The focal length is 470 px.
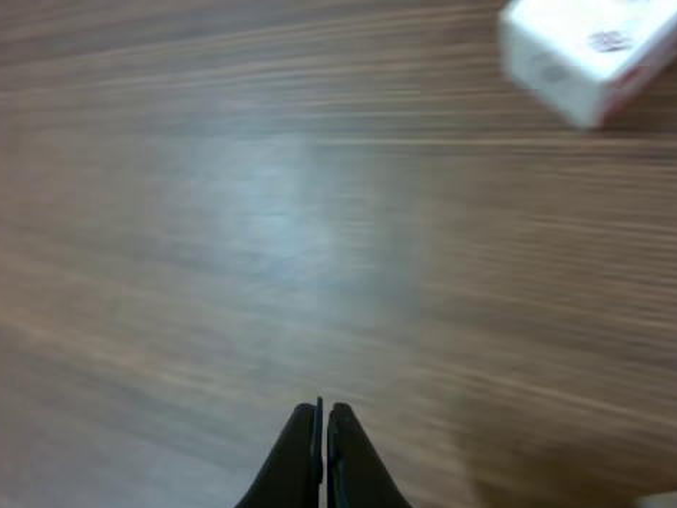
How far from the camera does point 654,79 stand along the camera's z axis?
12.8 centimetres

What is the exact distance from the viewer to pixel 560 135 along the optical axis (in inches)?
5.31

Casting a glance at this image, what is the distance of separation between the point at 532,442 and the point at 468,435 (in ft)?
0.056

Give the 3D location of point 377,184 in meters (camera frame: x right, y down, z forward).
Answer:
(0.013, -0.023, 0.154)

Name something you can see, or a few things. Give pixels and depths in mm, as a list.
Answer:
- table (157,213): 188 mm

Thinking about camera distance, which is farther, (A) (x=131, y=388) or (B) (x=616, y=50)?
(A) (x=131, y=388)

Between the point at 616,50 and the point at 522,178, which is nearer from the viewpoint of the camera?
the point at 616,50

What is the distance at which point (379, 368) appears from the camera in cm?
14.7

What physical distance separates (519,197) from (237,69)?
0.117 m

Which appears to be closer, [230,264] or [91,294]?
[230,264]

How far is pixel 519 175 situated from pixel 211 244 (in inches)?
4.34

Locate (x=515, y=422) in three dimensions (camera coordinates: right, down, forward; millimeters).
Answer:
(49, 47, 131)

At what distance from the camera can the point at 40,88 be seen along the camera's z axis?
22.6cm

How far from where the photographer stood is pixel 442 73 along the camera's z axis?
150mm

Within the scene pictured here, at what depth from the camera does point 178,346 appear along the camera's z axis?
0.580 feet

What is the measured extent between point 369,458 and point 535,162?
103 millimetres

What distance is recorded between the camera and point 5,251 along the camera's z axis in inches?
8.75

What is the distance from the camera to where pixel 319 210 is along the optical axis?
6.33 inches
